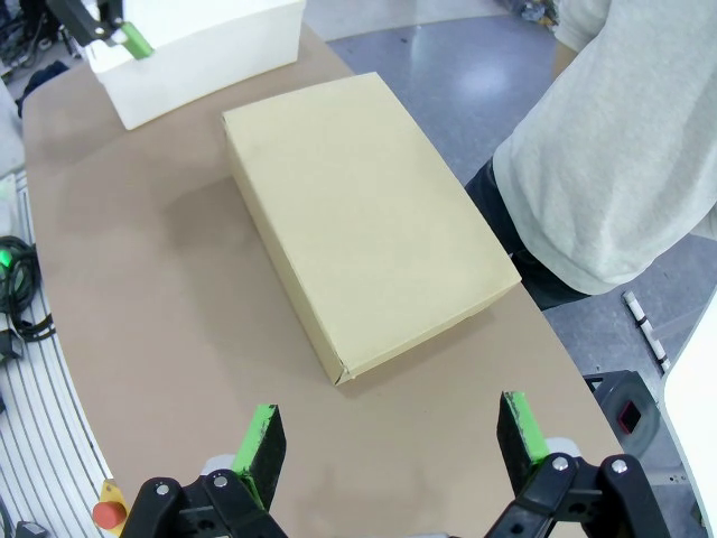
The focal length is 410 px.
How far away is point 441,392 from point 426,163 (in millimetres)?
276

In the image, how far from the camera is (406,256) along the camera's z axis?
0.41 metres

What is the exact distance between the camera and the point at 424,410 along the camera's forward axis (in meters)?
0.47

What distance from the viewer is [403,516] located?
418 millimetres

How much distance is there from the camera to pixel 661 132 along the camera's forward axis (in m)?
0.39

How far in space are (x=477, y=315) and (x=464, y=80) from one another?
6.866 ft

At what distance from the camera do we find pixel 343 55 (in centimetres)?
211.9

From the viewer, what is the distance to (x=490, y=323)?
521mm

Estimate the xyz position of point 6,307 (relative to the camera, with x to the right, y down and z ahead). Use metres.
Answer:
(-0.614, 0.050, 0.517)

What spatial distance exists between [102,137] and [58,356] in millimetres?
372

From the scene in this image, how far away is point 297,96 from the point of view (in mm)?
465

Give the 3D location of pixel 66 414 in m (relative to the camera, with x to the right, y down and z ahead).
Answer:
(-0.463, 0.215, 0.505)

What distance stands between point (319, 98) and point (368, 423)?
15.62 inches

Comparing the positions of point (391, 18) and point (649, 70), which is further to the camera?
point (391, 18)

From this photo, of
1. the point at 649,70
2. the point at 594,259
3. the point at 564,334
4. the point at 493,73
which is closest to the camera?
the point at 649,70

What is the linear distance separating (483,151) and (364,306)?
1.81 meters

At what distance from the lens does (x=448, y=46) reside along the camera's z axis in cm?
227.7

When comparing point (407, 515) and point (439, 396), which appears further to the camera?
point (439, 396)

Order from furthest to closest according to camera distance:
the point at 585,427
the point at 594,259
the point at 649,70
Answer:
the point at 594,259, the point at 585,427, the point at 649,70

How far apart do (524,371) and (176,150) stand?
1.960ft

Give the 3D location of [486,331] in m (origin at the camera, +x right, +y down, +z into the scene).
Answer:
(0.171, 0.068, 0.516)

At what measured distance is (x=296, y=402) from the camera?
453 millimetres

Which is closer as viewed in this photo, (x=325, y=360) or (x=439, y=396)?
(x=325, y=360)
